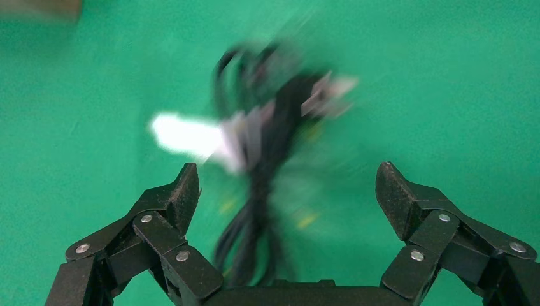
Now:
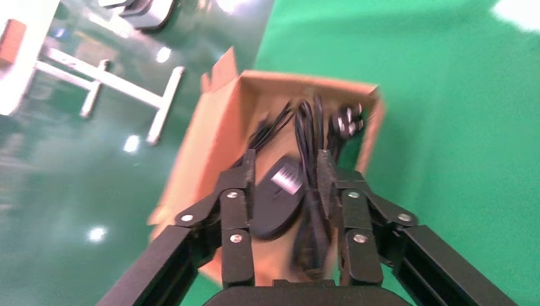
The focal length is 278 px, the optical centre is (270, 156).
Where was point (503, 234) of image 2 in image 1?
out of view
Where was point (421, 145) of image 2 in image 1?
out of view
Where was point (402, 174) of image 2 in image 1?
out of view
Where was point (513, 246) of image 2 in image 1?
out of view
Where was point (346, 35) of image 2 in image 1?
out of view
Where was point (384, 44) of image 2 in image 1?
out of view
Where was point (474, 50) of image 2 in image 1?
out of view
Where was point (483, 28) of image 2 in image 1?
out of view
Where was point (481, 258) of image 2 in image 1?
out of view
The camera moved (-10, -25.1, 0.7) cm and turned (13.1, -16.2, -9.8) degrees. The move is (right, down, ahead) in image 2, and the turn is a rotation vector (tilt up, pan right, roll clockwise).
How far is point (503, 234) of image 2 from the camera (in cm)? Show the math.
In image 1: out of view, so can't triangulate
Depth ≈ 23.3 cm
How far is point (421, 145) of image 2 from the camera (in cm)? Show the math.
In image 1: out of view, so can't triangulate
Depth ≈ 27.6 cm
